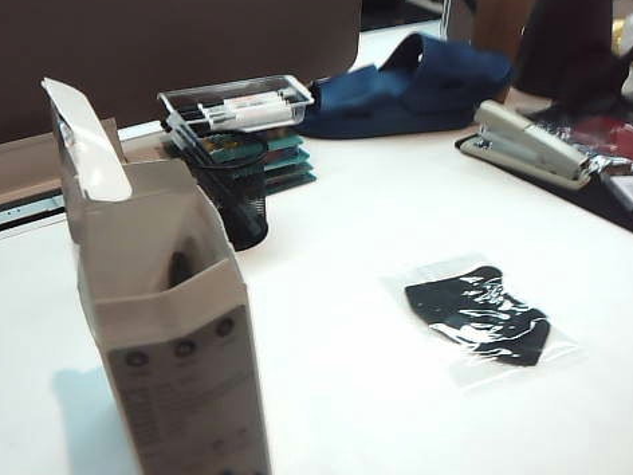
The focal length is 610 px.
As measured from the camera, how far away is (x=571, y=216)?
2.227 ft

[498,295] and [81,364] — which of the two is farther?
[498,295]

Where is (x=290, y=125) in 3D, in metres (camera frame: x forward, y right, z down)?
(0.745, -0.032, -0.137)

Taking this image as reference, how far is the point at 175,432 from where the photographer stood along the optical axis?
32.7 cm

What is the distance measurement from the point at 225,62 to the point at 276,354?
0.50 m

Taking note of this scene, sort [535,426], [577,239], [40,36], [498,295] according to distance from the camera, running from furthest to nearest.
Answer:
1. [40,36]
2. [577,239]
3. [498,295]
4. [535,426]

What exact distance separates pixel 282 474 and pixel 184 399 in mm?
128

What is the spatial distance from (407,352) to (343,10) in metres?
0.61

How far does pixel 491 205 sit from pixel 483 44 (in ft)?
1.09

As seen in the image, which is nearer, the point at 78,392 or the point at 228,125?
the point at 78,392

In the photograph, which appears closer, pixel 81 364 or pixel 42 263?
pixel 81 364

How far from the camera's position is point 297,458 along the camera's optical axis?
418 mm

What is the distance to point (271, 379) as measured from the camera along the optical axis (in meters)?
0.48

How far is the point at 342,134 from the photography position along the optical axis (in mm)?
836

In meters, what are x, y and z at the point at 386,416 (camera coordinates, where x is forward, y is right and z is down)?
(0.449, 0.052, 0.132)

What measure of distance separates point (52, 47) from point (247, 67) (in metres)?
0.27

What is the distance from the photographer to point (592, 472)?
414 mm

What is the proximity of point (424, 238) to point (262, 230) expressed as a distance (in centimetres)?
17.1

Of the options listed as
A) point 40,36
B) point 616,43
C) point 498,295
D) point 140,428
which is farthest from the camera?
point 616,43

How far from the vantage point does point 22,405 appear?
0.45 metres

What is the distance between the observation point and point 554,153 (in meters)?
0.72

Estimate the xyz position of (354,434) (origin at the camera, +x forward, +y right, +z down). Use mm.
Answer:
(436, 27, 141)

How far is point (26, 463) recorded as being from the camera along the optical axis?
41.2 cm
